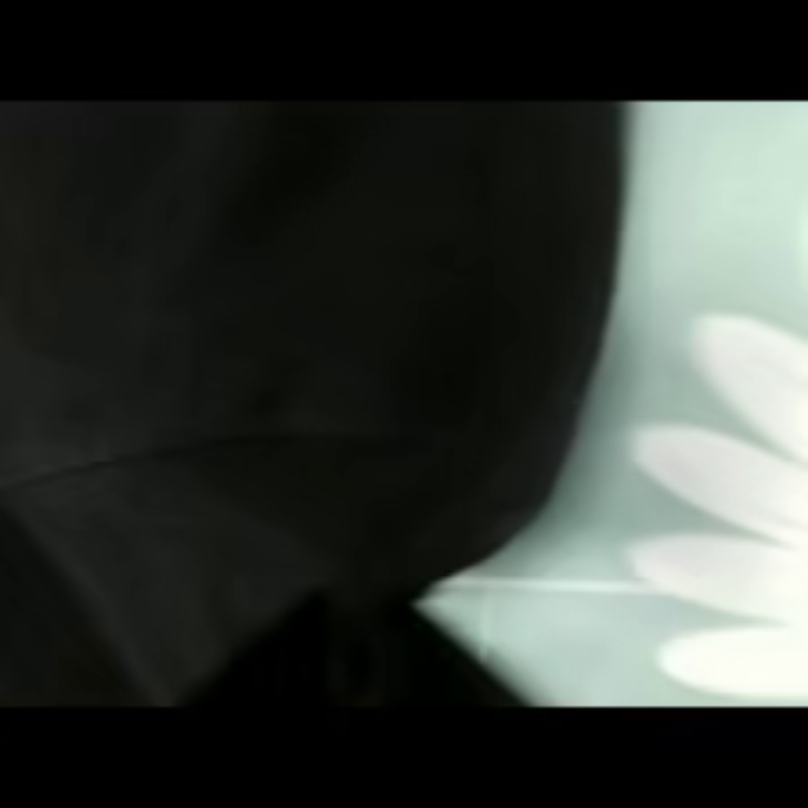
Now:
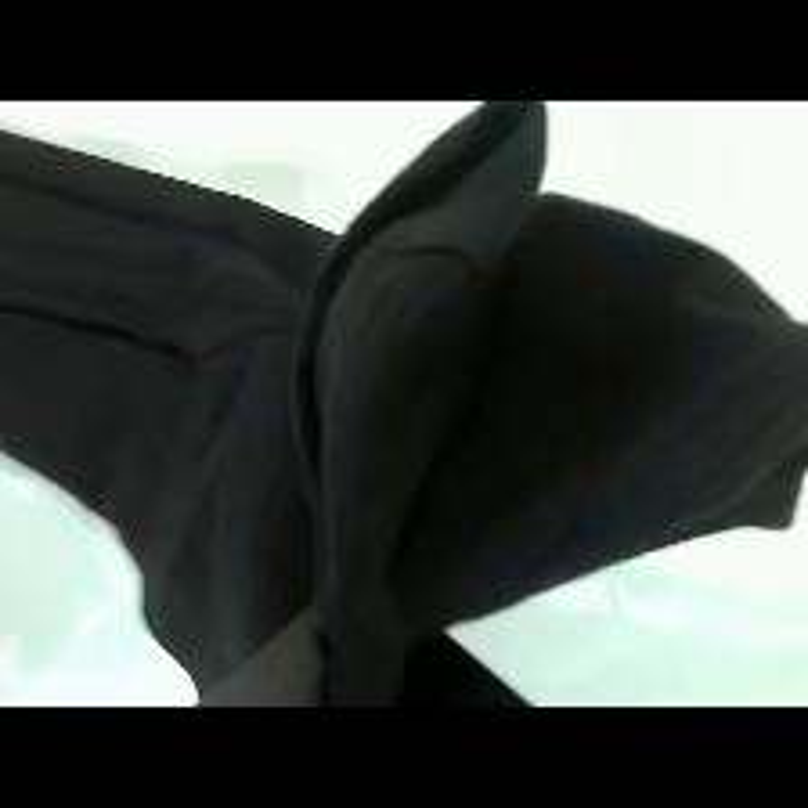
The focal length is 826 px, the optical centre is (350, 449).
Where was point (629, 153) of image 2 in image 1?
out of view
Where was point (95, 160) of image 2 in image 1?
out of view
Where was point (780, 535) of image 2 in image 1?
out of view
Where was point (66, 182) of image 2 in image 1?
out of view
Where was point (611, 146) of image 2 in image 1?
out of view
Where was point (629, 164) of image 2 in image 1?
out of view
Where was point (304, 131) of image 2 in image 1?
out of view
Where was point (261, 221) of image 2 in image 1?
out of view
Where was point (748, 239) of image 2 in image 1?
out of view
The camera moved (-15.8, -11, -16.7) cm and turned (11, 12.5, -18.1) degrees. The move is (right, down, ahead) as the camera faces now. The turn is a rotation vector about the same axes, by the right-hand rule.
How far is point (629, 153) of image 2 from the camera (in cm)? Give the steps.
In image 1: out of view, so can't triangulate
Estimated depth: about 28.3 cm
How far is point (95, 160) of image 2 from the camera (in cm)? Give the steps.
In image 1: out of view, so can't triangulate
Estimated depth: about 36.9 cm
